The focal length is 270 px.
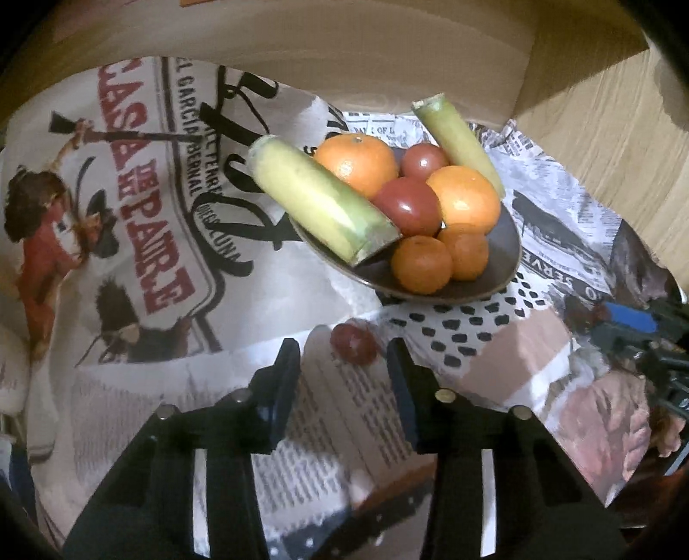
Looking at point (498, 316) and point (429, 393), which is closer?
point (429, 393)

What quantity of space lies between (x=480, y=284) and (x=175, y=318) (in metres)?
0.19

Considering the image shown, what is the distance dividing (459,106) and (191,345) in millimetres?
457

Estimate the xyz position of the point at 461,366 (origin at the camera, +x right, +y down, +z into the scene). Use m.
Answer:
(0.067, 0.051, 0.136)

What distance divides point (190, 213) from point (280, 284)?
4.53 inches

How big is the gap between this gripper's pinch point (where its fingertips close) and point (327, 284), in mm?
48

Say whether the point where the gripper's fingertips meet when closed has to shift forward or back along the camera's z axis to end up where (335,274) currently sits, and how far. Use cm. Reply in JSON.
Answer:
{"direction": "forward", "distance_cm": 4.2}

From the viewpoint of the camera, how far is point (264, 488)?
3.29 inches

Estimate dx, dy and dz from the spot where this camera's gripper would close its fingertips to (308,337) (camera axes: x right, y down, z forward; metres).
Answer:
(-0.020, -0.002, 0.013)

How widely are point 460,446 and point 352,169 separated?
164 millimetres

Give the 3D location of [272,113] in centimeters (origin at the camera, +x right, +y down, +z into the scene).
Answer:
(-7.0, -16.0, 21.5)

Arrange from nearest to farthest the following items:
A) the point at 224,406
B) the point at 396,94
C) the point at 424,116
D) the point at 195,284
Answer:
the point at 224,406, the point at 195,284, the point at 424,116, the point at 396,94

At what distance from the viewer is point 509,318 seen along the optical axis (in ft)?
0.51

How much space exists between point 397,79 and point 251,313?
0.34m

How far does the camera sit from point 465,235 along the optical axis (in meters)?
0.15

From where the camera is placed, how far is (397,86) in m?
0.28

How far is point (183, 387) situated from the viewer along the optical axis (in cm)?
11.1

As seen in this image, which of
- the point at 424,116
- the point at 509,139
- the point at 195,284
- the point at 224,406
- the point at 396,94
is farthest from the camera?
the point at 509,139

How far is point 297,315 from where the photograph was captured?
15.1 cm

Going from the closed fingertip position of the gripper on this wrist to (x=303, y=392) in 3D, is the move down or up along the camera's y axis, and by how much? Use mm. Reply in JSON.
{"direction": "down", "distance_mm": 22}

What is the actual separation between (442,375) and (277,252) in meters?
0.13

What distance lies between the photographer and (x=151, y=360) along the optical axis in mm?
115

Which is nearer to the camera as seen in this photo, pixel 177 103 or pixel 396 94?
pixel 177 103

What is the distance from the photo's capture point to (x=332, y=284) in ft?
0.55

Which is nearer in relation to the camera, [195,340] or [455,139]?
[195,340]

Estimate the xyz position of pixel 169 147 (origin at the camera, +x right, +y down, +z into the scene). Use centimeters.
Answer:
(-13.5, -10.0, 15.3)

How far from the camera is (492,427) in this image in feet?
0.20
